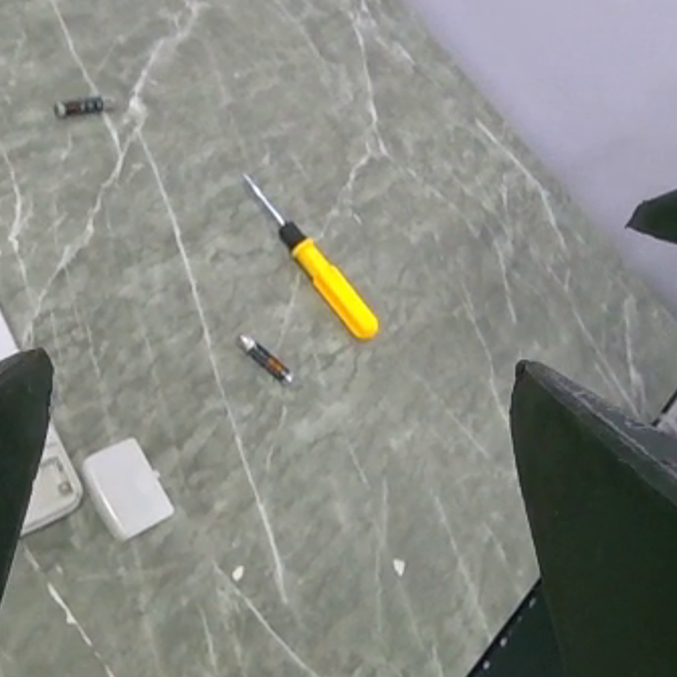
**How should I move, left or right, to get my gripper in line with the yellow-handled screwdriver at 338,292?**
right

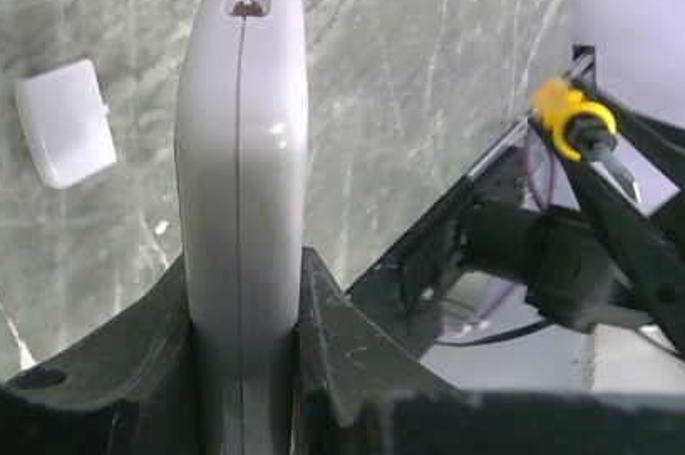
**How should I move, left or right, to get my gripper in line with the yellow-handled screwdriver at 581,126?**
right

